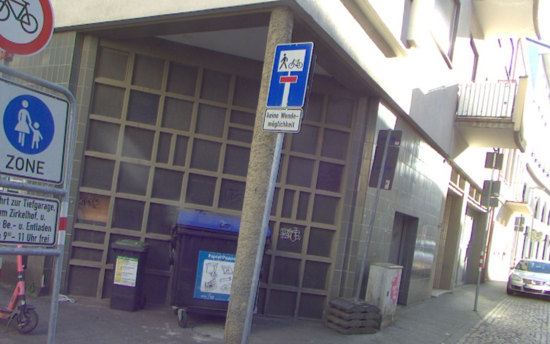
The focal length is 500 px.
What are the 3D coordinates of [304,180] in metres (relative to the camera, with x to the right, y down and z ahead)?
(0.45, 0.13, 7.86)

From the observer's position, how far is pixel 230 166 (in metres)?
7.52

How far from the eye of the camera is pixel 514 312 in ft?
45.4

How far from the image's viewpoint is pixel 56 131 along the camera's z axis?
3.37m

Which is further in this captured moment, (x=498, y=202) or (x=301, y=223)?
(x=498, y=202)

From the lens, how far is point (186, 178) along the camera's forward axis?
7277 millimetres

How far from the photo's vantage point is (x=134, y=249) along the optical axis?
6524 millimetres

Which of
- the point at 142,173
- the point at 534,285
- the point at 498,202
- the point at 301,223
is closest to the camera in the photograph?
the point at 142,173

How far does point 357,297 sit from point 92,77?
5.01 m

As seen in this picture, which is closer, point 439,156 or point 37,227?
point 37,227

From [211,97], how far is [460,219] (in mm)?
11299

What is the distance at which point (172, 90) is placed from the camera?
24.1 ft

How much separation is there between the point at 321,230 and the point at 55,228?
509cm

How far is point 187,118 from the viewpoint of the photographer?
24.2 feet

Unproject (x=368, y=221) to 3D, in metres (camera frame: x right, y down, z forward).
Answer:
(1.50, 0.79, 8.16)

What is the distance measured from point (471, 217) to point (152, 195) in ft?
54.2

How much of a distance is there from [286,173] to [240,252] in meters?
1.78

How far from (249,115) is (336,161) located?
1.53 meters

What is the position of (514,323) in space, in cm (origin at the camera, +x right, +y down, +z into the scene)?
(546, 333, 1153)

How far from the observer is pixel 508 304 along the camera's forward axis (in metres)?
15.6

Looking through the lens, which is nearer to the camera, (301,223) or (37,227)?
(37,227)

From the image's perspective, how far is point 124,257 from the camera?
21.3 feet

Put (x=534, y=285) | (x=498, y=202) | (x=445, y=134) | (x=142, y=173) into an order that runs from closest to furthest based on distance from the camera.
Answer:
1. (x=142, y=173)
2. (x=445, y=134)
3. (x=498, y=202)
4. (x=534, y=285)
